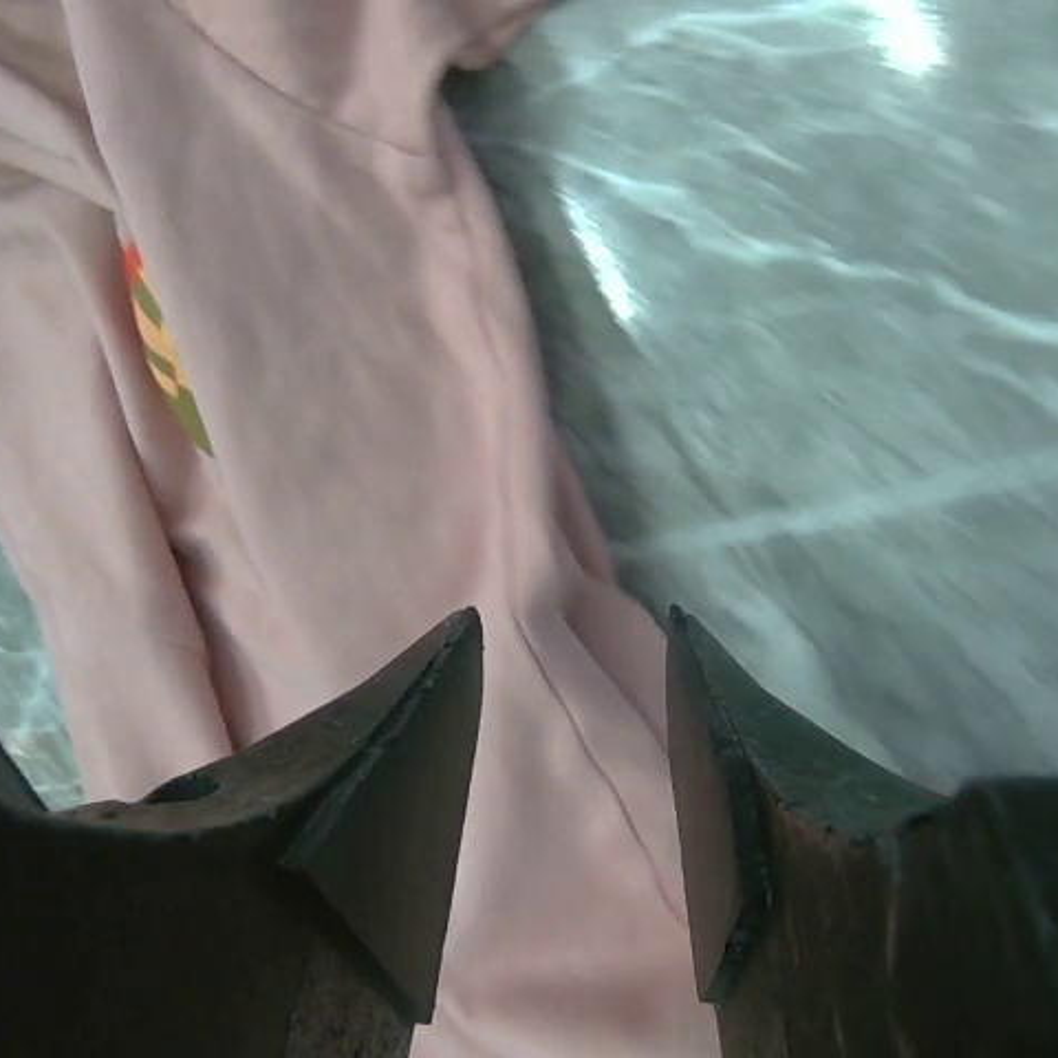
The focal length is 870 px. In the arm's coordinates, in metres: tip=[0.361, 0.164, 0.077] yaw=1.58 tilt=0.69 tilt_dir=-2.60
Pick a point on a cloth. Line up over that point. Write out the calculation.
Cloth: pixel (380, 483)
Spot straight below the gripper: (683, 531)
Offset right in the image ≈ -0.056 m
Offset up in the image ≈ 0.016 m
Image right, in the arm's axes = (cos(yaw), sin(yaw)) = (cos(1.58), sin(1.58)) = (-0.009, 1.000)
Image up, in the arm's axes = (-sin(yaw), cos(yaw)) = (-1.000, -0.009)
Move = offset right × image right + offset up × image up = -0.056 × (-0.009, 1.000) + 0.016 × (-1.000, -0.009) = (-0.015, -0.056) m
Goal = tip + move = (0.361, 0.164) + (-0.015, -0.056) = (0.346, 0.108) m
Length of the move = √((-0.015)² + (-0.056)²) = 0.058 m
Already lined up (within 0.02 m)? 0.058 ≥ 0.02, so no
